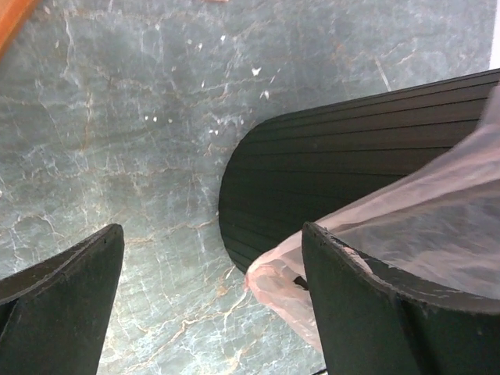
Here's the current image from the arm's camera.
The side offset from the fingertips to the trash bag located at <445, 224> works out to 9.9 cm to the right.
